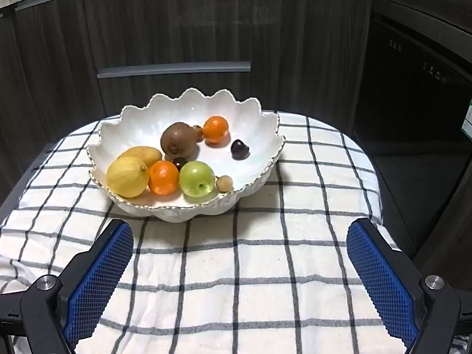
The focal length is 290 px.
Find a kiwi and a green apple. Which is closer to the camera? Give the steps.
Kiwi: pixel (178, 139), depth ≈ 43.1 cm
Green apple: pixel (196, 176), depth ≈ 36.7 cm
Depths: 36.7 < 43.1
Closer to the camera: green apple
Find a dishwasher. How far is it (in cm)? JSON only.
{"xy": [429, 78], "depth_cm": 54.2}
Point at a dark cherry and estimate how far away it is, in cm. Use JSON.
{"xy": [241, 150], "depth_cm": 44.5}
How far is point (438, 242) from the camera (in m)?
0.501
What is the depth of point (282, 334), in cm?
23.5
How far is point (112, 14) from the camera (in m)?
0.878
